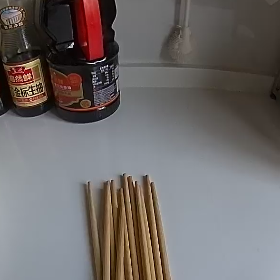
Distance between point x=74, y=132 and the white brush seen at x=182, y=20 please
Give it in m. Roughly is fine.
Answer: approx. 0.24 m
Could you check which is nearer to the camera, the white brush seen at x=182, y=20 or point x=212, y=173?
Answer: point x=212, y=173
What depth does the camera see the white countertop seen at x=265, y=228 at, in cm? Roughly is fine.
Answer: approx. 31 cm
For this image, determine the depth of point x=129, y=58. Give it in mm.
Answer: approx. 485 mm
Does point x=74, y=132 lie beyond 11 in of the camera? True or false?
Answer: true
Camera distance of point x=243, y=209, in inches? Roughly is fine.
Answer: approx. 13 in
